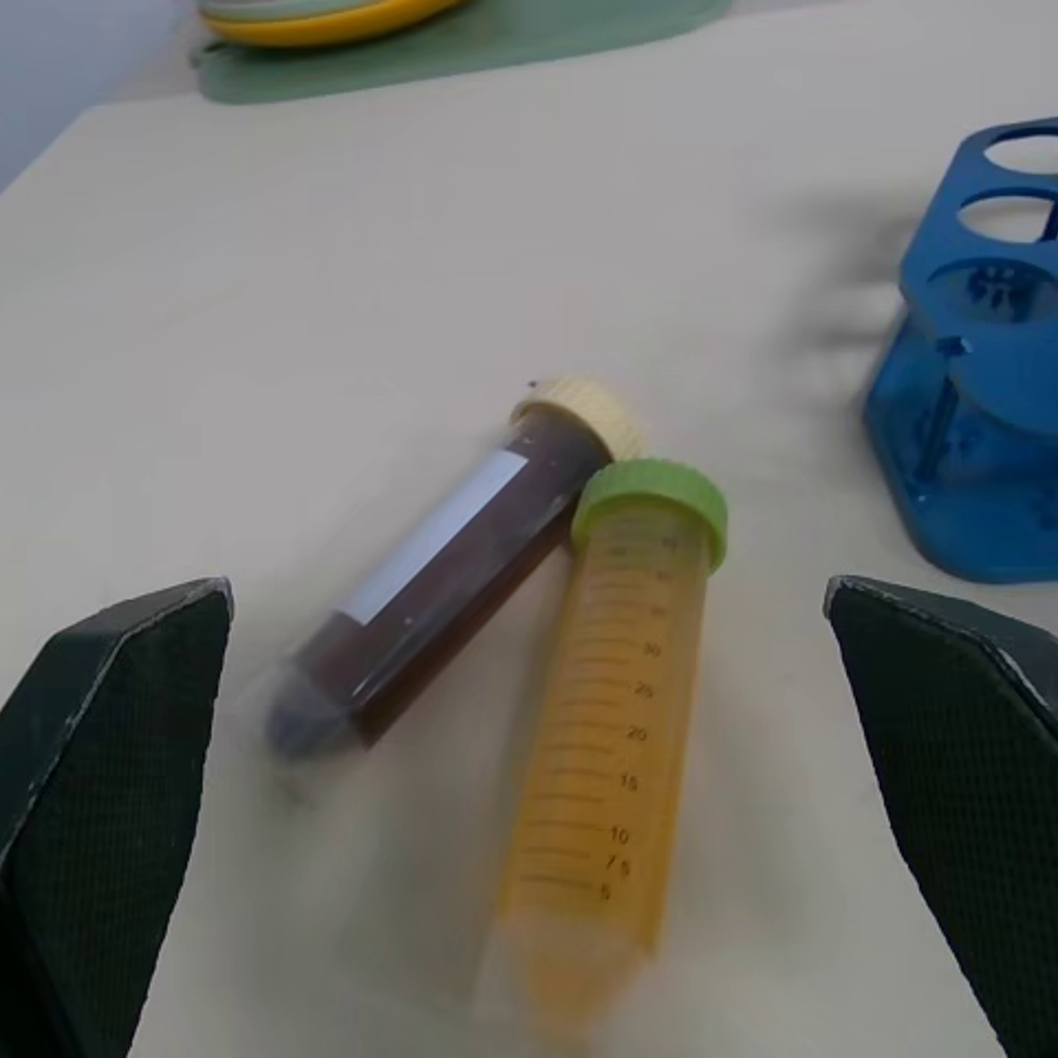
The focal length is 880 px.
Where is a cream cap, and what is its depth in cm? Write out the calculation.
Position in the image: (583, 408)
Opposite edges: (529, 392), (643, 435)
Size in pixels = √((643 − 529)² + (435 − 392)²) = 122 px
True size ≈ 3.0 cm
Distance from the camera = focal length × true size ÷ size in pixels = 880 × 3.0 ÷ 122 = 21.6 cm
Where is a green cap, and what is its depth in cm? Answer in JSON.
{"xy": [657, 492], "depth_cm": 18.4}
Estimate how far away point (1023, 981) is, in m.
0.067
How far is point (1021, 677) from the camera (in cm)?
6.9
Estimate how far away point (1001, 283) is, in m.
0.201
